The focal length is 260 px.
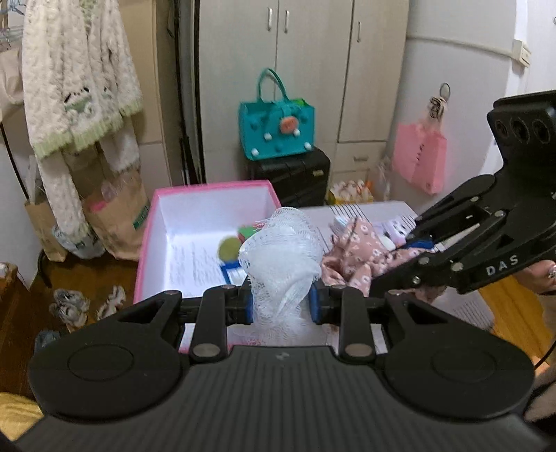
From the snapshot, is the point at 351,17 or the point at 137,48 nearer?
the point at 137,48

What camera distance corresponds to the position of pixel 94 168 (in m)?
1.07

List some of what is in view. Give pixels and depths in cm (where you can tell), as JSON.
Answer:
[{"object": "mesh", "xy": [281, 250]}, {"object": "ball", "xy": [228, 249], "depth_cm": 43.3}, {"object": "bag", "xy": [278, 129], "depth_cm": 98.5}, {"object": "case", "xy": [295, 174], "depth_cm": 107.4}, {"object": "table", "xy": [382, 212], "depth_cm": 60.2}, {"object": "cloth", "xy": [354, 257], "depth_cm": 17.3}]

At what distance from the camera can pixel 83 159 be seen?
39.26 inches

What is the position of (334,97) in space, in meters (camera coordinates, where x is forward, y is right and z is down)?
(1.149, 0.259, -0.570)

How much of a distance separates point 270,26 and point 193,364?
3.759ft

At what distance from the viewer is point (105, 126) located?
2.351 feet

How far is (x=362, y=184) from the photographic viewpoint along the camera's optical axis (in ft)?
4.83

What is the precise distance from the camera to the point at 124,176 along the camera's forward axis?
40.01 inches

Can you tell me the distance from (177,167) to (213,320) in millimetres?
1412

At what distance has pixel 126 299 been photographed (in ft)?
3.35

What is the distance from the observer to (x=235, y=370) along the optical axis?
50 mm

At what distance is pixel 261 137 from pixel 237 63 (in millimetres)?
339

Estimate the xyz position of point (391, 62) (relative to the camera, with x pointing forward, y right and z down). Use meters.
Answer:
(1.097, 0.581, -0.795)

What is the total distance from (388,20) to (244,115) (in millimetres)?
907

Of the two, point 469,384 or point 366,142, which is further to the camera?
point 366,142

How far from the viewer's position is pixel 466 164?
871 millimetres

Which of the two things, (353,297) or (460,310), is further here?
(460,310)
